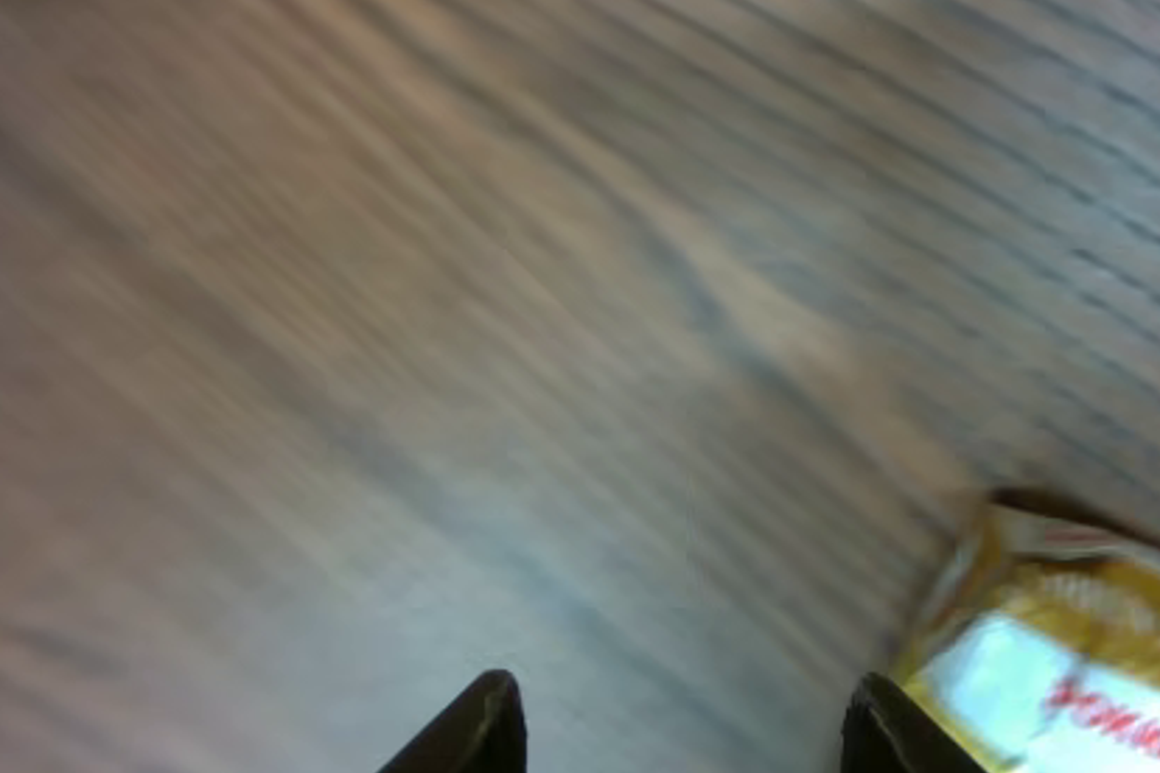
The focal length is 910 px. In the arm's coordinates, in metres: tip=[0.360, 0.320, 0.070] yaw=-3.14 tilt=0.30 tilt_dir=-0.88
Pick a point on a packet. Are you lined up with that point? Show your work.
Packet: pixel (1155, 715)
Where the gripper would land: (757, 502)
Error right in the picture ≈ 0.061 m
Error up in the picture ≈ -0.018 m
Picture right, in the arm's axes = (cos(yaw), sin(yaw)) = (cos(-3.14), sin(-3.14)) = (-1.000, -0.002)
Picture up, in the arm's axes = (-sin(yaw), cos(yaw)) = (0.002, -1.000)
Move = error right × picture right + error up × picture up = 0.061 × (-1.000, -0.002) + (-0.018) × (0.002, -1.000) = (-0.061, 0.018) m
Target = tip + move = (0.360, 0.320) + (-0.061, 0.018) = (0.299, 0.338) m
Distance to move = √((-0.061)² + 0.018²) = 0.064 m
Lined up (within 0.02 m)? 0.064 ≥ 0.02, so no
